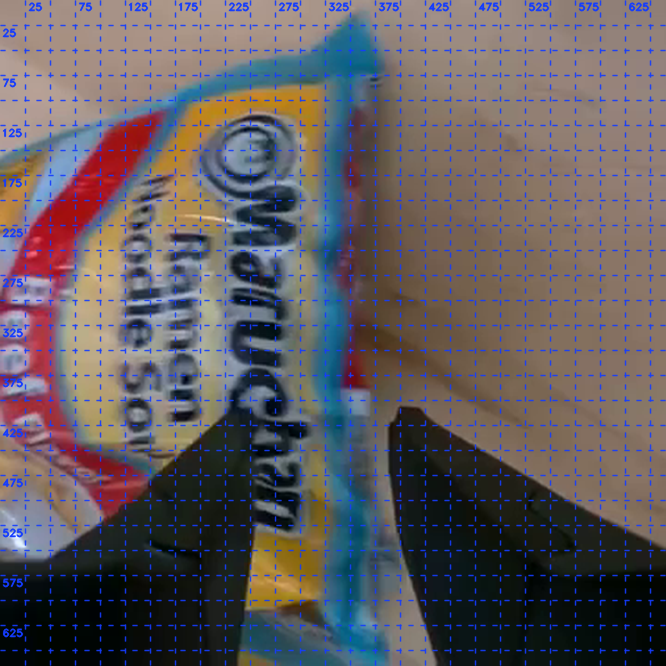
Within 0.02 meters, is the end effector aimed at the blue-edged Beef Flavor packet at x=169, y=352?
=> no
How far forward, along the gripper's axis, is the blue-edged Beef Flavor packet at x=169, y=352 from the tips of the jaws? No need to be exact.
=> about 0.01 meters
